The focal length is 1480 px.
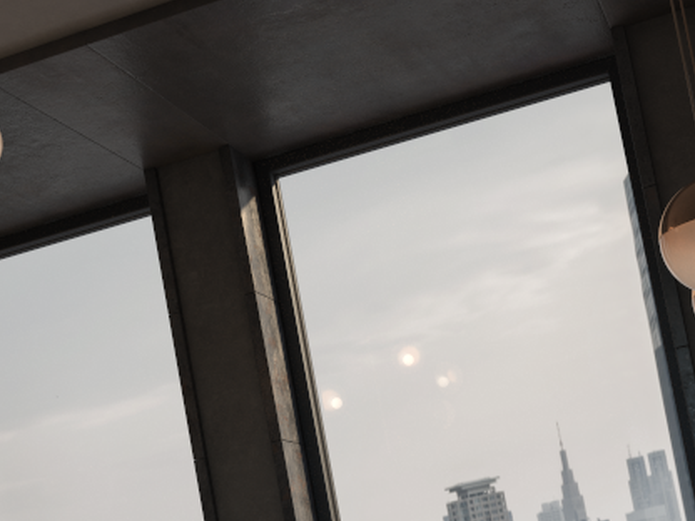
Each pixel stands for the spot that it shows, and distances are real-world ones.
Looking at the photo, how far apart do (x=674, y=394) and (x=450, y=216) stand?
3.77 feet

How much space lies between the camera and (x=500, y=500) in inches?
224

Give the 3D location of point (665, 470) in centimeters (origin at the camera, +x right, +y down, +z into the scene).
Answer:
(120, 78, 551)

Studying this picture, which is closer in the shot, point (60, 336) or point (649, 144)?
point (649, 144)

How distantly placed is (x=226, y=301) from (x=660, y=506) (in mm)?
1877

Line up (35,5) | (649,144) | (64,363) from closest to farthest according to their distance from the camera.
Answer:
(35,5)
(649,144)
(64,363)

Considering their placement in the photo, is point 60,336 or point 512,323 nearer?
point 512,323

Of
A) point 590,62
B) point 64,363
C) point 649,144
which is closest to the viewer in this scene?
point 649,144

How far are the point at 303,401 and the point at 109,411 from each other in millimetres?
900

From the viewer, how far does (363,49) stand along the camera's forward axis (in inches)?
212

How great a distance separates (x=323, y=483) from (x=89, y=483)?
1080 millimetres

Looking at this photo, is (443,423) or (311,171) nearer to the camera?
(443,423)

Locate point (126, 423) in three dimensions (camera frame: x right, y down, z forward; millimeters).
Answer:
(-943, 687, 6263)

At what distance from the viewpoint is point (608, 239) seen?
18.9 ft

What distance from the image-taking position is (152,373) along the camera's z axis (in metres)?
6.27

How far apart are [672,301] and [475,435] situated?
95 centimetres

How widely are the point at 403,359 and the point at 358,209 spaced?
0.65 m

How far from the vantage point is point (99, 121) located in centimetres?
556

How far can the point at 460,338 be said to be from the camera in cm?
587

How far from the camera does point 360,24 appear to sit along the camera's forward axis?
5.18 m

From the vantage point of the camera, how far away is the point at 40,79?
5.12 m

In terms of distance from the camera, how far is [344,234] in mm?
6108

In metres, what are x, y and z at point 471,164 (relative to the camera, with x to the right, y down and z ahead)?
(0.49, -0.37, 6.00)
